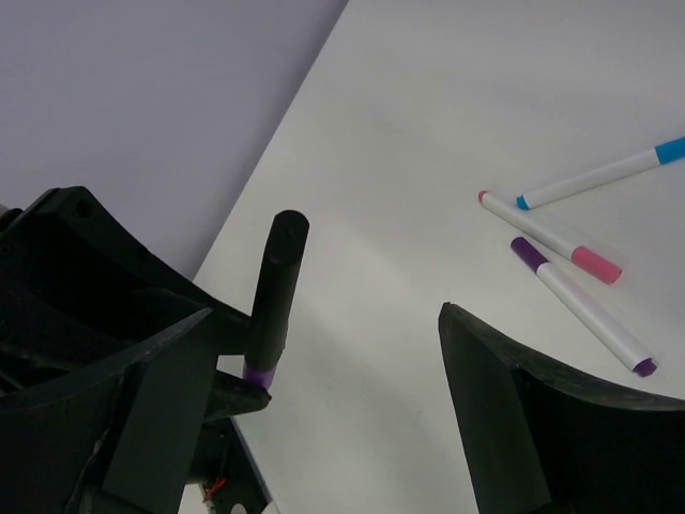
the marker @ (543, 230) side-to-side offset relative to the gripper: 150 millimeters right
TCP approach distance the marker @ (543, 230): 131 millimeters
